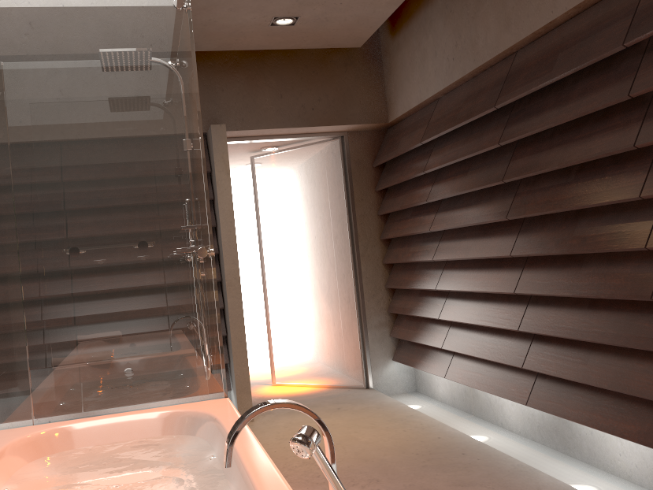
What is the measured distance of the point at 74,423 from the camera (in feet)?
8.73

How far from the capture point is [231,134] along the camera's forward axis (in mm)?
5070

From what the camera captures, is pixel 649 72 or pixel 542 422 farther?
pixel 542 422

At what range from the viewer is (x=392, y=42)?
198 inches

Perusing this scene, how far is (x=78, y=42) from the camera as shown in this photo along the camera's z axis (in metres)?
2.82

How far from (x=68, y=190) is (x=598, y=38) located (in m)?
2.21

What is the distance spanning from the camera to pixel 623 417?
287cm

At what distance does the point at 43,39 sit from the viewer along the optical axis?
279 cm

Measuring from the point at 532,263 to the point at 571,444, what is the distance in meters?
0.92

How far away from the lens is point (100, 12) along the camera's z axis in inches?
112

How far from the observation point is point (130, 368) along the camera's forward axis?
2.82m

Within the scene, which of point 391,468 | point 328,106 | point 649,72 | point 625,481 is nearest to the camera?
point 649,72

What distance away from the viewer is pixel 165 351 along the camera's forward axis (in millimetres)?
2853

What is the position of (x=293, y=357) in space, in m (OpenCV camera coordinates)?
(-0.28, 0.93, 5.81)

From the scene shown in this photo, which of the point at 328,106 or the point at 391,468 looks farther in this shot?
the point at 328,106

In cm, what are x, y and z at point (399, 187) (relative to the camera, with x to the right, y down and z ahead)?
(54, -42, 520)

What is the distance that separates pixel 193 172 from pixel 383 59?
2.75 metres

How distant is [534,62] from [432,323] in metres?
2.04

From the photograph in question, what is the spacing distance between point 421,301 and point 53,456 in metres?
2.90

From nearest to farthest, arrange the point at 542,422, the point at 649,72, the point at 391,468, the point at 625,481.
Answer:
the point at 649,72, the point at 625,481, the point at 391,468, the point at 542,422

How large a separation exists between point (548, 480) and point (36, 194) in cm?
243

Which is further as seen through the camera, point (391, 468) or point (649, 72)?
point (391, 468)

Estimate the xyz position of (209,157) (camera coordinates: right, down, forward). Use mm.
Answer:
(-833, -623, 4943)
